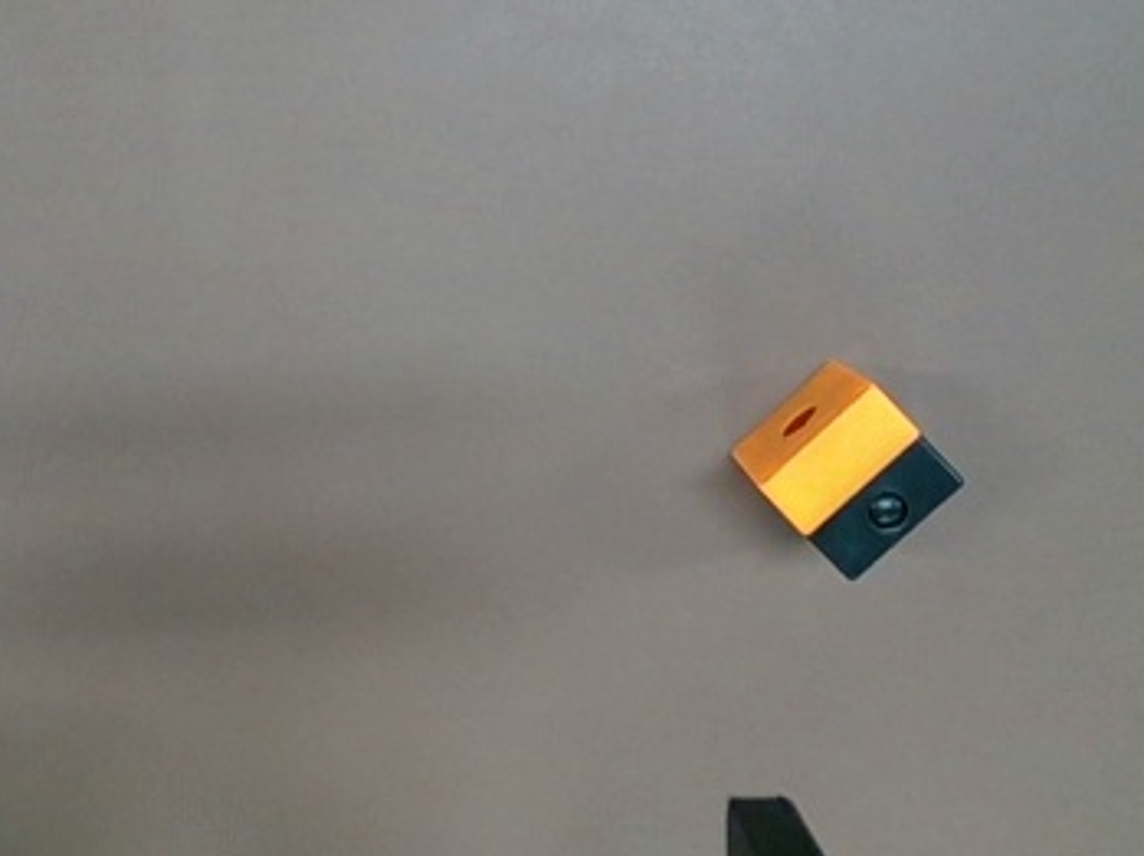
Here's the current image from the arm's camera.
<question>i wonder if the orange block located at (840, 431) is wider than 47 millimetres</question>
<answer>Yep.</answer>
